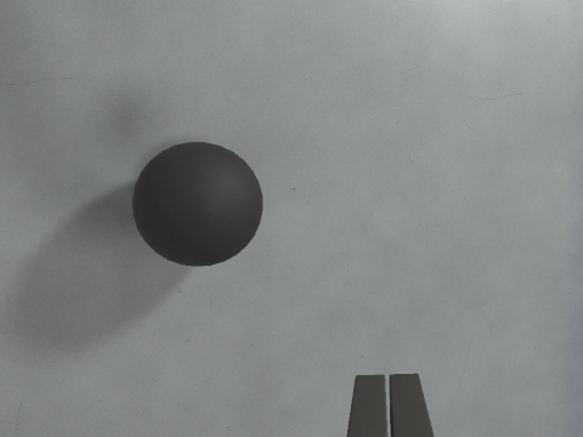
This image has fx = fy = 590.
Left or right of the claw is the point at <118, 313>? Left.
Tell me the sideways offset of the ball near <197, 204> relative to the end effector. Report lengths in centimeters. 5.8 cm left.
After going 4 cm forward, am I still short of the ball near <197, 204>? Yes.
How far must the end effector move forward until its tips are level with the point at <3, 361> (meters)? 0.100 m.
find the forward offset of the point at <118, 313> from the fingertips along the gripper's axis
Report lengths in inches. 4.6 in.
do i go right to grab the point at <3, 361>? No.
